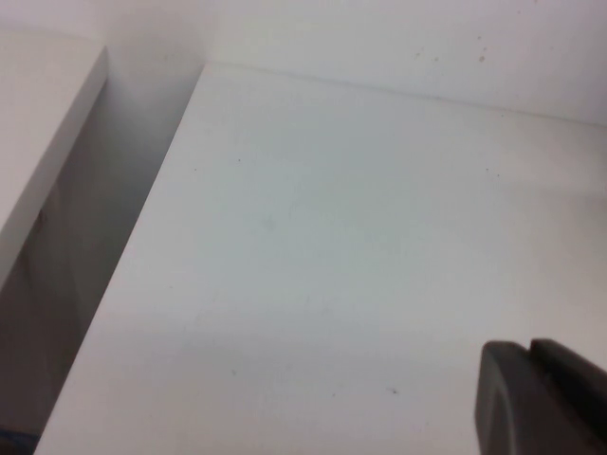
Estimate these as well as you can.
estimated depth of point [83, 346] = 30.2 cm.
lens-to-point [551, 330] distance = 36.1 cm.
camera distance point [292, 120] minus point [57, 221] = -15.9 cm.
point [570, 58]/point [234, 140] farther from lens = Point [570, 58].
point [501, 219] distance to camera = 45.0 cm.
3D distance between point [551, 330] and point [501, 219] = 11.5 cm.
